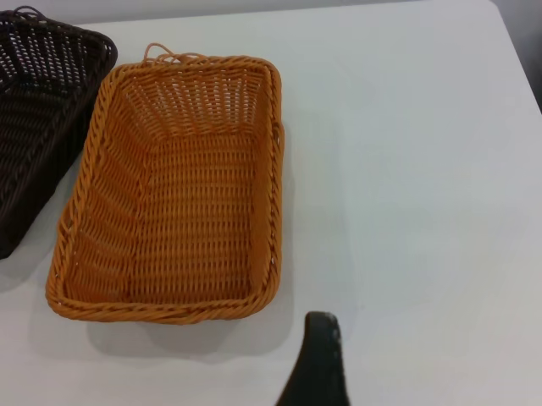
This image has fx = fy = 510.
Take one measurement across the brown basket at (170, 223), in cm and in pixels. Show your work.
Real span ~ 20.0 cm
Edge pixels: (77, 180), (281, 188)
Span in the image = sqrt((281 - 77)**2 + (188 - 180)**2) = 204 px
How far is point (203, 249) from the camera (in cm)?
53.8
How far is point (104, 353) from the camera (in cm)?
49.0
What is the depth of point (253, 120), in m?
0.62
